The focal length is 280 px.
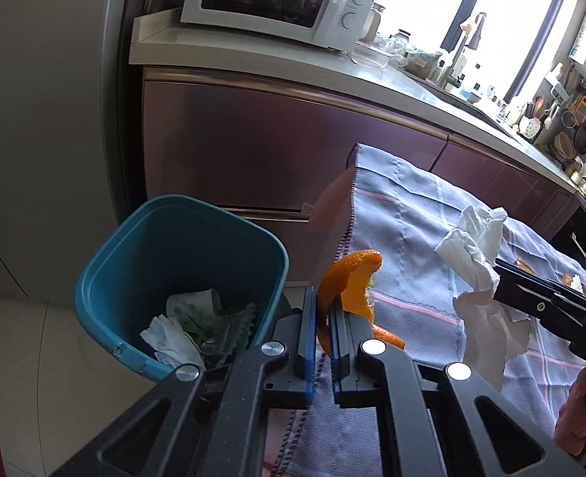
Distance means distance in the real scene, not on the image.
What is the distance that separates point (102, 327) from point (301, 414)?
7.01 inches

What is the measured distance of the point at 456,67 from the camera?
90.0 cm

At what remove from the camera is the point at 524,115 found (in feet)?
3.801

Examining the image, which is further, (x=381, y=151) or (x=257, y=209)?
(x=257, y=209)

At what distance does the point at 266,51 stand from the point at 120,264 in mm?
424

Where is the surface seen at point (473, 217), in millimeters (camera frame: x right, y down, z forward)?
(114, -12, 149)

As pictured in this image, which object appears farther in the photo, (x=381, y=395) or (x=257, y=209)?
(x=257, y=209)

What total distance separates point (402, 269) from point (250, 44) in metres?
0.480

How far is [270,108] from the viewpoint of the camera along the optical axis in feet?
1.584

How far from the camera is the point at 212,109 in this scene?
46.2 centimetres

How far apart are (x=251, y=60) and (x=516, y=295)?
488 millimetres

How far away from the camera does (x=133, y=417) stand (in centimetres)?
5.1

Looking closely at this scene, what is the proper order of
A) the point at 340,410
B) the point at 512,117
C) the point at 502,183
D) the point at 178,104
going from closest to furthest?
the point at 340,410 < the point at 178,104 < the point at 502,183 < the point at 512,117

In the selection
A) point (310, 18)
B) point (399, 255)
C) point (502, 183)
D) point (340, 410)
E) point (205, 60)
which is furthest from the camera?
point (502, 183)

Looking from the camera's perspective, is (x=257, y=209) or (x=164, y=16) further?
(x=257, y=209)

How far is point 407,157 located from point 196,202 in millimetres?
539

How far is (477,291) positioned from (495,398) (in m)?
0.085

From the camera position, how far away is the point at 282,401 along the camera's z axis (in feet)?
0.225

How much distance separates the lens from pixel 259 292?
1.175 ft

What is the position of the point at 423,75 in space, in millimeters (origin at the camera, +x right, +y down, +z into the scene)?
(527, -672, 907)

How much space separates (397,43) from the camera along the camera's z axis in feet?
2.803

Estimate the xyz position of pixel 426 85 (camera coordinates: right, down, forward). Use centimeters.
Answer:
(53.9, -62.9, 91.3)

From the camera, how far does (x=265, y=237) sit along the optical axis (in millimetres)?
316
